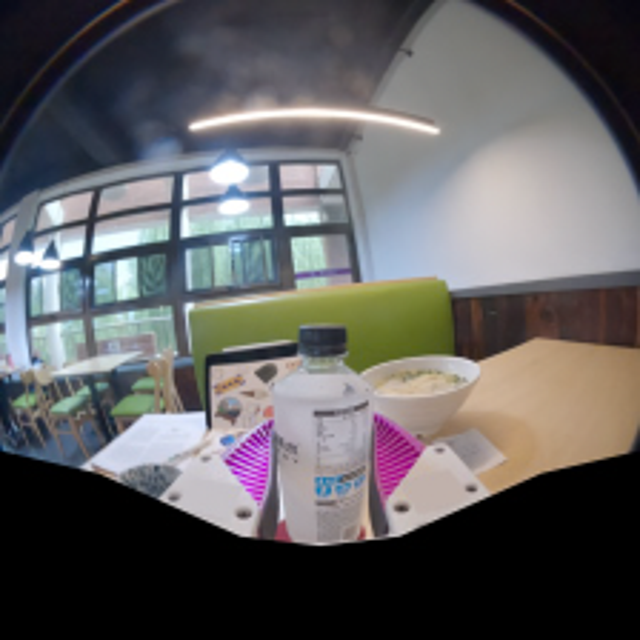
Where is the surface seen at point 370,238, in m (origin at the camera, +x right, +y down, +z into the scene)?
(0.595, -0.985, 2.929)

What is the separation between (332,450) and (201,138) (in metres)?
3.486

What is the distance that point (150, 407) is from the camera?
137.1 cm

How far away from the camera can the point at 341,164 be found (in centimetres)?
303.9

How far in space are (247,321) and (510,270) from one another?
1384 mm

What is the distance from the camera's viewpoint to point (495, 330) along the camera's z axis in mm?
935

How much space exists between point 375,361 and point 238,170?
1672 millimetres

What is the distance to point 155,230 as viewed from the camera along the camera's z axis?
2.432 meters

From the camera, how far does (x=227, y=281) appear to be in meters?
2.768

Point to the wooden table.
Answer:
(558,401)

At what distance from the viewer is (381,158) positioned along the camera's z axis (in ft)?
7.161

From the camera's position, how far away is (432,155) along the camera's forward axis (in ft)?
4.670

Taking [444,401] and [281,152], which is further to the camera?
[281,152]

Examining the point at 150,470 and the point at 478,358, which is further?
the point at 478,358

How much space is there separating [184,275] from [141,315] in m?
0.734

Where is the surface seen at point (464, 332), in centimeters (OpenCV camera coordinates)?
(75.6, 7.5, 116.9)

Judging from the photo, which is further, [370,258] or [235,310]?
[370,258]

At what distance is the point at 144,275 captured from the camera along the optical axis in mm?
2405

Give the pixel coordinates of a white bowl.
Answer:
(424, 390)

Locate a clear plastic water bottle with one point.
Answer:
(324, 430)
